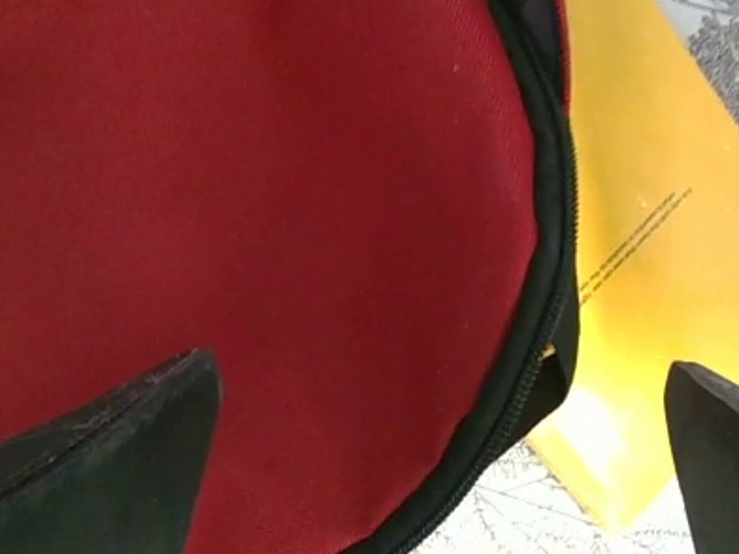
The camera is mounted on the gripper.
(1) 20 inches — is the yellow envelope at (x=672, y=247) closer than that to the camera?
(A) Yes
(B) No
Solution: (A) Yes
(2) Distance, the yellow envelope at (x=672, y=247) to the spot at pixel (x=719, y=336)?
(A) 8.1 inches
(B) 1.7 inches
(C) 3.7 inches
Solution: (B) 1.7 inches
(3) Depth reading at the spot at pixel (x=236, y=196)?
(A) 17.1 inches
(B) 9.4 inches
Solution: (B) 9.4 inches
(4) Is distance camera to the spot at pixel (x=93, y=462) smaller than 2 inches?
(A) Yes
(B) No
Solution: (B) No
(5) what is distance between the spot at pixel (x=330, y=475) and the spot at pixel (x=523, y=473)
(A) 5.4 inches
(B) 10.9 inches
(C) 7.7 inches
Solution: (A) 5.4 inches
